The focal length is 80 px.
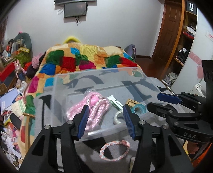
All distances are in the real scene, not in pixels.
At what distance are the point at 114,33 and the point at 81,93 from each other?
5.500 feet

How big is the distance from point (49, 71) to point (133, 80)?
0.550m

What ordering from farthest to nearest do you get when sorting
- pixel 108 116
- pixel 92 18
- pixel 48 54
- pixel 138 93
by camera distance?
1. pixel 92 18
2. pixel 48 54
3. pixel 138 93
4. pixel 108 116

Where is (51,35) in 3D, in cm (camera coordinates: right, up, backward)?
(-103.0, 94.8, -103.8)

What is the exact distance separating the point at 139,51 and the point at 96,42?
4.058 feet

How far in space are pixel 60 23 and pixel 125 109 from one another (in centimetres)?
167.0

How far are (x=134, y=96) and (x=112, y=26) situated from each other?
1.638 meters

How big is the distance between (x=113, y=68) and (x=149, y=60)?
7.882 feet

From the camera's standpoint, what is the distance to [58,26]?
0.987m

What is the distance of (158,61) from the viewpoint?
1.939m

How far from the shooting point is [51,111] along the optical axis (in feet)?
0.370

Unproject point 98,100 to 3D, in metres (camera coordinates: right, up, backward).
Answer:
(-0.020, -0.035, -0.201)

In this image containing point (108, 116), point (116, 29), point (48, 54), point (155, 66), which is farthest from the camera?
point (155, 66)

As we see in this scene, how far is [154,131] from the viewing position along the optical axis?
0.205 feet

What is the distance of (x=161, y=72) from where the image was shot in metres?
1.722

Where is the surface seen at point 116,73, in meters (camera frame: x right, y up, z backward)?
(0.031, 0.038, -0.252)

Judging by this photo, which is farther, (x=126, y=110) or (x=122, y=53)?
(x=122, y=53)

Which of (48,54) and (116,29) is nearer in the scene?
(48,54)

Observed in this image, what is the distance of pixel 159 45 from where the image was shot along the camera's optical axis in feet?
5.660

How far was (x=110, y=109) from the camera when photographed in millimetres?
220

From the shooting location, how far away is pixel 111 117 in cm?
20.1

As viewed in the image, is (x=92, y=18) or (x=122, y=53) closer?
(x=122, y=53)

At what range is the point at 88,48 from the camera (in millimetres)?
734
